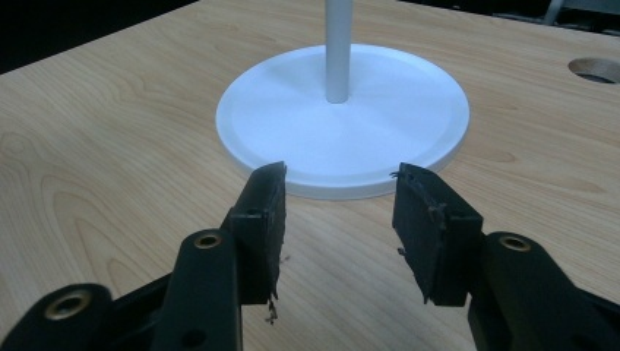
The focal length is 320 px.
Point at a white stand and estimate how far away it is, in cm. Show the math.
Position in the image: (342, 139)
Endpoints: (217, 121), (468, 121)
Size in the image = 468 - 217 = 251 px
Actual size ~ 19.8 cm
Distance from the camera = focal length * actual size / size in the image = 320 * 19.8 / 251 = 25.2 cm
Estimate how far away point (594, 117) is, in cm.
24.8
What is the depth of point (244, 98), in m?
0.285
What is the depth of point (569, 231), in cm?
18.0
